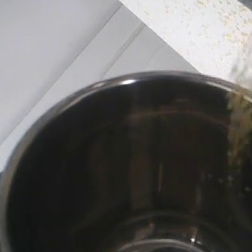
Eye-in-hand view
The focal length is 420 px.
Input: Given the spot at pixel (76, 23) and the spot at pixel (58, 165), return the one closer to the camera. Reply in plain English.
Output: The spot at pixel (58, 165).
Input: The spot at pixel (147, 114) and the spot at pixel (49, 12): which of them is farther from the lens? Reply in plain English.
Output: The spot at pixel (49, 12) is more distant.
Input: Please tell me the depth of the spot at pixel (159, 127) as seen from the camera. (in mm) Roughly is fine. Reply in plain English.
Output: 114 millimetres.
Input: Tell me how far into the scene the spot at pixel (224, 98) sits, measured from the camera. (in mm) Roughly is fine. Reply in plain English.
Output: The depth is 104 millimetres.
